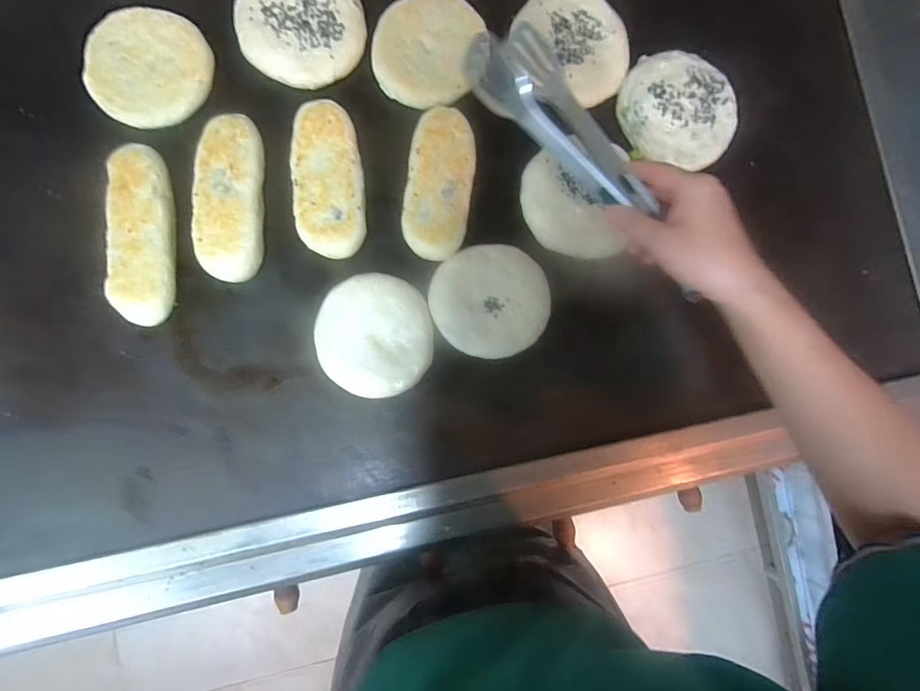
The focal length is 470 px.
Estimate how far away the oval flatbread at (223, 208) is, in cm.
43.8
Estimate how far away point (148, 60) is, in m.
0.430
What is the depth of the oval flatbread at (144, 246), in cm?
42.4
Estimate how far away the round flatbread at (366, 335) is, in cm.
44.4
